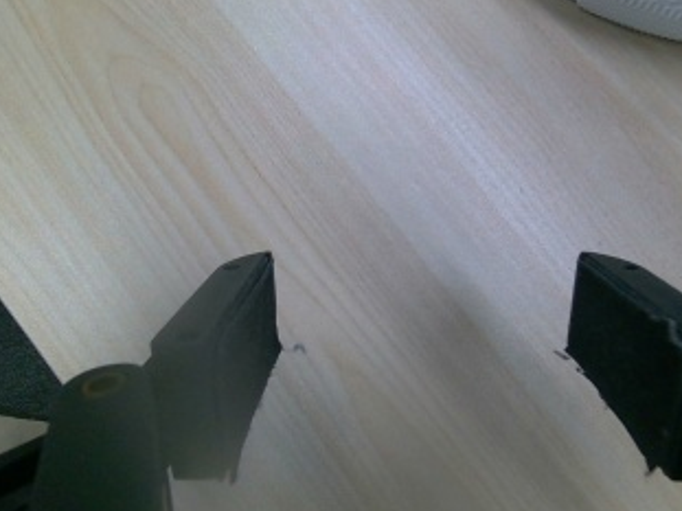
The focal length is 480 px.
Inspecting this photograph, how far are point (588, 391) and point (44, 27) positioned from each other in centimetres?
20.3

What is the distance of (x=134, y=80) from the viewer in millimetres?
155

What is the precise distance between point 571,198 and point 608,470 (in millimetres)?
82

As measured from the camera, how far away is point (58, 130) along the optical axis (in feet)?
0.510

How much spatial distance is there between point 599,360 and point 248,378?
66 millimetres

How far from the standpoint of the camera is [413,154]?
14.6 centimetres

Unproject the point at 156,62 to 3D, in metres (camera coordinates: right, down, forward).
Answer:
(-0.058, -0.061, 0.154)

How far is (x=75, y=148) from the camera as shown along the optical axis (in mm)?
154

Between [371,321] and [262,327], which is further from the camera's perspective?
[371,321]

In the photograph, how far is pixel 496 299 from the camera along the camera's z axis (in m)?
0.140

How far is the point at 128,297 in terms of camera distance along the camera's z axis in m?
0.150

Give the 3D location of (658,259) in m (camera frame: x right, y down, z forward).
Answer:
(0.097, 0.001, 0.137)

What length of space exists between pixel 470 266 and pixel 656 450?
0.076 meters

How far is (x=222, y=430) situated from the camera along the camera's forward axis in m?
0.072

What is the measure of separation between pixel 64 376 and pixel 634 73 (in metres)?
0.198

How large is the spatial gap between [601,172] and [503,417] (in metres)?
0.081

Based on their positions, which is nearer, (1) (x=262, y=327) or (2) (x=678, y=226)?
(1) (x=262, y=327)

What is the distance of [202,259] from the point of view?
14.9 centimetres

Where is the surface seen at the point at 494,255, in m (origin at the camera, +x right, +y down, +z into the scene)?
(0.047, 0.000, 0.141)

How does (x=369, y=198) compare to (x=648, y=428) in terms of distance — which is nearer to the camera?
(x=648, y=428)

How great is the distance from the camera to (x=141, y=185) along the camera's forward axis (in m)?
0.152
